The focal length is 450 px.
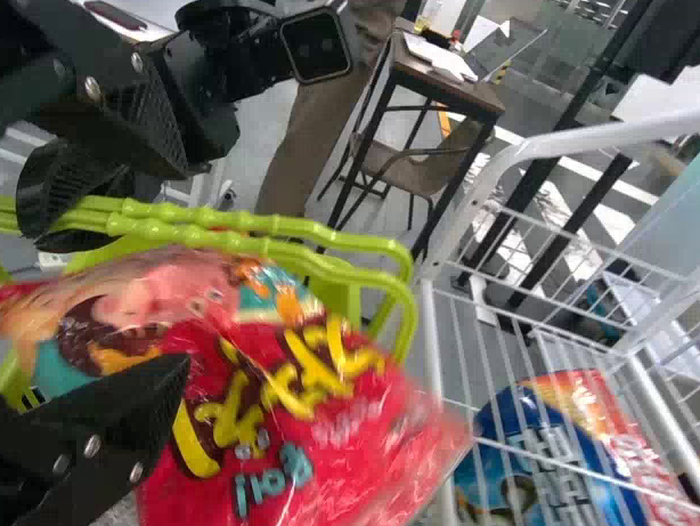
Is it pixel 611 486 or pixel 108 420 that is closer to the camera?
pixel 108 420

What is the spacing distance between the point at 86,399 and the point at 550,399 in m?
0.419

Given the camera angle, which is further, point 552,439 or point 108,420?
point 552,439

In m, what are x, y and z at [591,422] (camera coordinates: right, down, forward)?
(0.223, 0.148, 0.409)

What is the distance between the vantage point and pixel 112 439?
0.396 feet

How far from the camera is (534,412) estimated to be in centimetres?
42.6

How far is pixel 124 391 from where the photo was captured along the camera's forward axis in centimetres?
13.1

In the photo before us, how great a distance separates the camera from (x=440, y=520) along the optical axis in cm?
26.2

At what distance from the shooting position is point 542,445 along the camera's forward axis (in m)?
0.401

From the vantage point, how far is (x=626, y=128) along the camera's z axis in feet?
1.173

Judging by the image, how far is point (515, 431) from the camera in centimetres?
42.2

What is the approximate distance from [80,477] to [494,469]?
0.400m

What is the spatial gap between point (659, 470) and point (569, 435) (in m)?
0.075

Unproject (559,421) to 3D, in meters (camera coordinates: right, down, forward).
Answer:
(0.195, 0.148, 0.413)

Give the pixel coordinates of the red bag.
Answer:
(293, 417)

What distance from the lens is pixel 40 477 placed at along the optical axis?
102 mm

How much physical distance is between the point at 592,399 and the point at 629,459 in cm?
6.0
